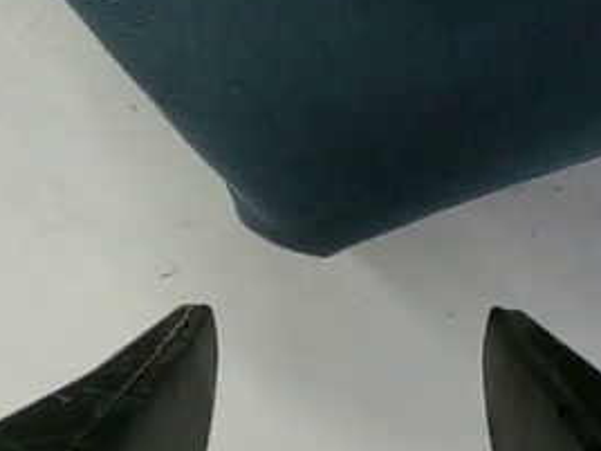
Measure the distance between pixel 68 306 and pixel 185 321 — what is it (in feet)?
0.260

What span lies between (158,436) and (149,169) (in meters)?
0.076

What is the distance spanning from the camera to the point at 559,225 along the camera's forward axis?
0.170m

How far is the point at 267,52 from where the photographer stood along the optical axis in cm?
10.8

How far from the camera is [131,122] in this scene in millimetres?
167

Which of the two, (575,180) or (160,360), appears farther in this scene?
(575,180)

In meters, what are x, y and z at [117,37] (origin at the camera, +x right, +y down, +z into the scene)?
(-0.023, -0.024, 0.114)

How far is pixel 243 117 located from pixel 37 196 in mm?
81

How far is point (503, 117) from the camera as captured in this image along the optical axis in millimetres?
108

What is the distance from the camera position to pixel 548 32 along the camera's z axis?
0.326 feet

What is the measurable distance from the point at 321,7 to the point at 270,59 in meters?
0.010

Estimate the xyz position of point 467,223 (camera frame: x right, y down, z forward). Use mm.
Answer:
(33, 0, 173)

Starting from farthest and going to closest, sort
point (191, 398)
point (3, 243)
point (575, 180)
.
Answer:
point (3, 243) → point (575, 180) → point (191, 398)

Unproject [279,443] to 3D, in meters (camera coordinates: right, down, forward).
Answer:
(-0.005, 0.056, 0.229)

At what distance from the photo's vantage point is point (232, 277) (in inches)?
7.51

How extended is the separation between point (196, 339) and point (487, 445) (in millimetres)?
113

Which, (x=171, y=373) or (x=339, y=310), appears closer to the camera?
(x=171, y=373)

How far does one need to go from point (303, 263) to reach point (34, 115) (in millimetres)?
61

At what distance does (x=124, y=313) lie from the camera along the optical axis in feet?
0.665

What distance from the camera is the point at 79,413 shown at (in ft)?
0.315

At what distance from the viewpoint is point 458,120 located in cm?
10.9

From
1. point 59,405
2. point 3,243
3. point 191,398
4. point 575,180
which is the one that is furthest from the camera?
point 3,243

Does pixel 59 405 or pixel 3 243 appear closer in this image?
pixel 59 405
